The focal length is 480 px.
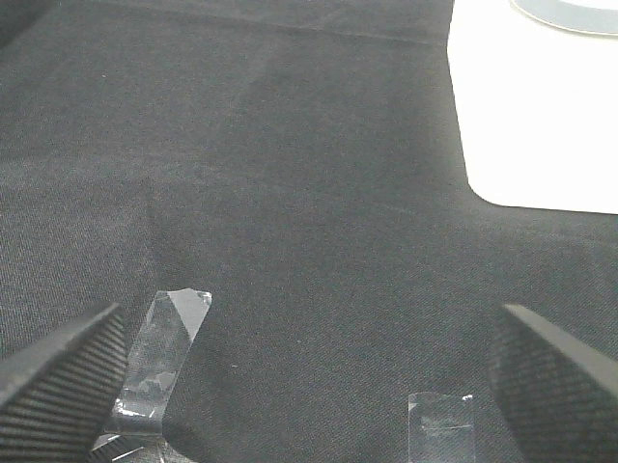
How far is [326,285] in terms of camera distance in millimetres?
406

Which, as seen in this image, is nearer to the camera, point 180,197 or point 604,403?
point 604,403

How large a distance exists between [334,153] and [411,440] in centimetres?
28.4

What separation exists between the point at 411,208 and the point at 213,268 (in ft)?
0.634

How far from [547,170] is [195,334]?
1.118 feet

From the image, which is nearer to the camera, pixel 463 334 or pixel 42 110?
pixel 463 334

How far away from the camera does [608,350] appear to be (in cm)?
37.6

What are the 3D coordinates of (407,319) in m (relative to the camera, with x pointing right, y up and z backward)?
(0.078, -0.084, -0.388)

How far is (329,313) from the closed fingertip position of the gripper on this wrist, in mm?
274

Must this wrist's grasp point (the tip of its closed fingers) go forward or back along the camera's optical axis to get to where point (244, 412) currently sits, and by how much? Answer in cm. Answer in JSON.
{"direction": "forward", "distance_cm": 21.9}

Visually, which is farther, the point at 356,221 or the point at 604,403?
the point at 356,221

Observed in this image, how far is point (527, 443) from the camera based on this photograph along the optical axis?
0.105 meters

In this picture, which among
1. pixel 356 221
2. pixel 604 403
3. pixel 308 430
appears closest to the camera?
pixel 604 403

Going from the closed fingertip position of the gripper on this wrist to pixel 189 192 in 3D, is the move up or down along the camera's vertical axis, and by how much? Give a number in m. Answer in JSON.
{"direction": "up", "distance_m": 0.053}

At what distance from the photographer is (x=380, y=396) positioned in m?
0.349

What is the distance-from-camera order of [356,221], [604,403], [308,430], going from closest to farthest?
[604,403]
[308,430]
[356,221]

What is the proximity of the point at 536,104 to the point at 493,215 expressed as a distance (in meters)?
0.109

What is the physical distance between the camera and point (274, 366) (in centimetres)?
36.1

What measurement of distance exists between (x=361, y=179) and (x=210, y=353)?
8.81 inches

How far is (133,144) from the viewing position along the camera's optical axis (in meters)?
0.509

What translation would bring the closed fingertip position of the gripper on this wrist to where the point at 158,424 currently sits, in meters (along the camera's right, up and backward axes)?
(-0.103, -0.112, -0.212)

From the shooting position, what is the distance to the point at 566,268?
423mm

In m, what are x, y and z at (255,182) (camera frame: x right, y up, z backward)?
(-0.053, 0.032, -0.479)

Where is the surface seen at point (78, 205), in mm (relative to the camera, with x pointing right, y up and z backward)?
(-215, 8, -454)

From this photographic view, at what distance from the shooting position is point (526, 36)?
38.3cm

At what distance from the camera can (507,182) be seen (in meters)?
0.463

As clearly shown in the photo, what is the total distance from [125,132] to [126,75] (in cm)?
10.3
